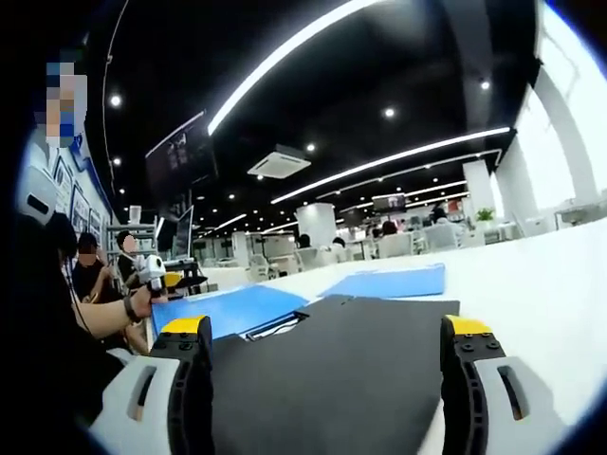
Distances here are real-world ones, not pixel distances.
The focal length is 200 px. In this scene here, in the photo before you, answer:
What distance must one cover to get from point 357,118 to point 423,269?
3.13 meters

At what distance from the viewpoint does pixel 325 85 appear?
2.16 m

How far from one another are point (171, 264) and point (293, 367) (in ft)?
2.54

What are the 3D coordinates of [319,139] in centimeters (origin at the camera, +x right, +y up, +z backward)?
(-9.5, 168.0, -345.2)

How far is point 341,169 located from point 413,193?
238.1 cm

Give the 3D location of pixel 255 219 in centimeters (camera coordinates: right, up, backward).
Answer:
(-195.2, 31.6, -547.5)

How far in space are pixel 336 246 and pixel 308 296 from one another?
261.0 cm

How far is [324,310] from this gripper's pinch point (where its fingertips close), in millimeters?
208

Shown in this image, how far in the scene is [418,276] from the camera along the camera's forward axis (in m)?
0.48

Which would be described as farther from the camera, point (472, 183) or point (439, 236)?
point (472, 183)

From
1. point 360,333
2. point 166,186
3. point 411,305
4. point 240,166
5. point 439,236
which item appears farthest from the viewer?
point 240,166

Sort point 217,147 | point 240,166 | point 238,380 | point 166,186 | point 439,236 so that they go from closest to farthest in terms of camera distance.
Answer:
point 238,380 < point 166,186 < point 439,236 < point 217,147 < point 240,166

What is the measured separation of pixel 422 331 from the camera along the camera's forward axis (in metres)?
0.20

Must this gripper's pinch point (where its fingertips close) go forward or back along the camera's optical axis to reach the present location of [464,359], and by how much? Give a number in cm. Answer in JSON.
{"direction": "back", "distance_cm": 7.4}

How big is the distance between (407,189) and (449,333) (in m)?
6.20

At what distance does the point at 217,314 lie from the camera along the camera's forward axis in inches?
12.53

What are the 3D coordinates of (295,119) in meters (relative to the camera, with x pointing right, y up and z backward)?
(-0.454, 1.739, -2.792)

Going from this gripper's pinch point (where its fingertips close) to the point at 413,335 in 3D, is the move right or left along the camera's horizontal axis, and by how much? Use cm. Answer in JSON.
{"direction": "right", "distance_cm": 9.1}

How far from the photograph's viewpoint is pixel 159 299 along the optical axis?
1.159 feet

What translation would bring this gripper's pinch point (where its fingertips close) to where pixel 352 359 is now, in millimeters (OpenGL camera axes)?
(16, -72, -40)

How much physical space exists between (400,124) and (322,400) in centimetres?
393.2

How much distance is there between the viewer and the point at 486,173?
4273 millimetres

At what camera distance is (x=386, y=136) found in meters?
3.52

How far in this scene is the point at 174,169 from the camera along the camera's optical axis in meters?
0.82

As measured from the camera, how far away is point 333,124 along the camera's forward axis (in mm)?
3058

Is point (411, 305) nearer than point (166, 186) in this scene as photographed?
Yes

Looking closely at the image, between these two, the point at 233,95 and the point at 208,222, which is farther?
the point at 208,222
